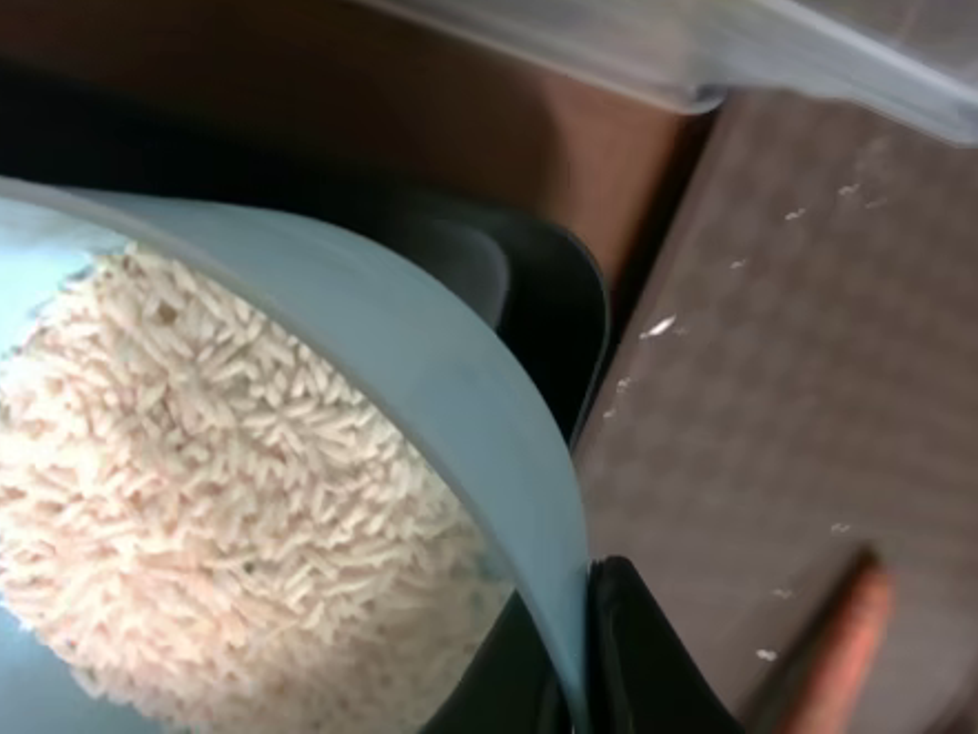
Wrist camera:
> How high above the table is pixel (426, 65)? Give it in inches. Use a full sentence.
Relative to the table, the height of pixel (426, 65) is 0.0 inches.
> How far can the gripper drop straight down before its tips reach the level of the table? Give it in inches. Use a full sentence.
The fingertips are 4.4 inches off the table.
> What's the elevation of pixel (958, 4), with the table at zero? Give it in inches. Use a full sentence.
Pixel (958, 4) is 3.5 inches above the table.
